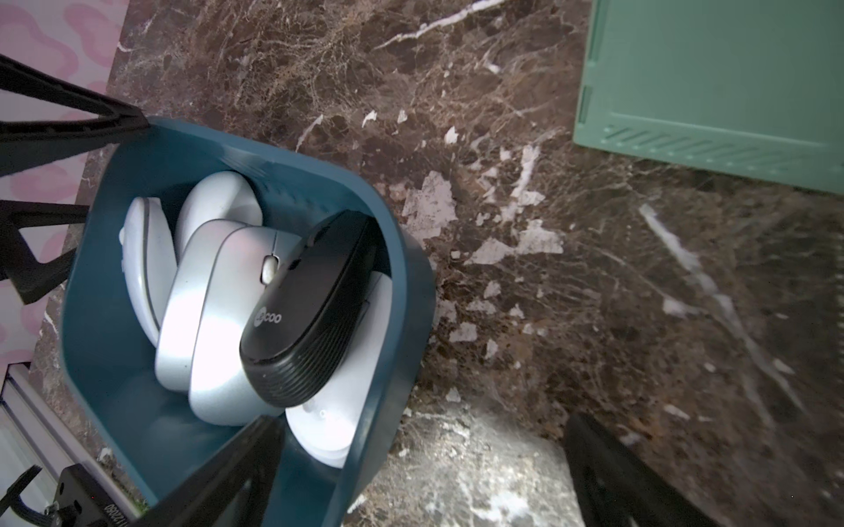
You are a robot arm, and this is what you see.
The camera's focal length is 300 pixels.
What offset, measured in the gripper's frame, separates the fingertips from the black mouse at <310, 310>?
4.5 centimeters left, 1.8 centimeters up, 3.7 centimeters forward

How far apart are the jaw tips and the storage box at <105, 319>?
24.4 centimeters

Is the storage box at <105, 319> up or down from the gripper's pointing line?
down

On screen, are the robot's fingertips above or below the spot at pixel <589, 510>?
above

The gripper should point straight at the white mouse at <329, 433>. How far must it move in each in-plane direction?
4.1 centimeters left, 3.6 centimeters down

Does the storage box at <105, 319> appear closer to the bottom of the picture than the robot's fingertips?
no

